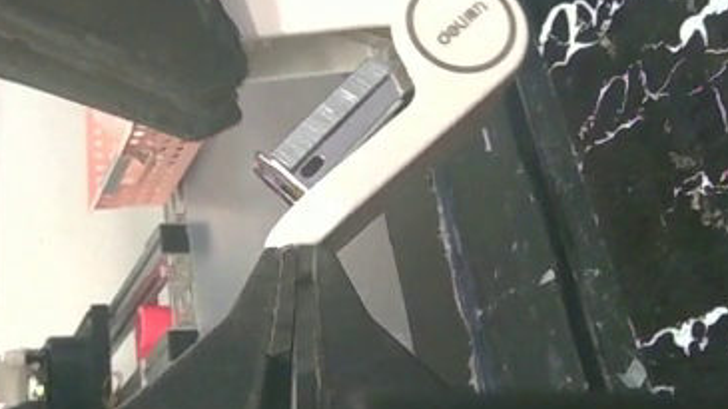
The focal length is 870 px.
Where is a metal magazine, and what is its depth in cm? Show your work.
Pixel: (332, 132)
Edges: (270, 186), (393, 75)
Apparent size = √((393 − 270)² + (186 − 75)²) = 166 px
Physical size ≈ 3.3 cm
Depth = focal length × physical size ÷ apparent size = 870 × 3.3 ÷ 166 = 17.3 cm
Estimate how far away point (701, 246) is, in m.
0.299
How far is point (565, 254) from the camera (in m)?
0.369
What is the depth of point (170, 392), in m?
0.088
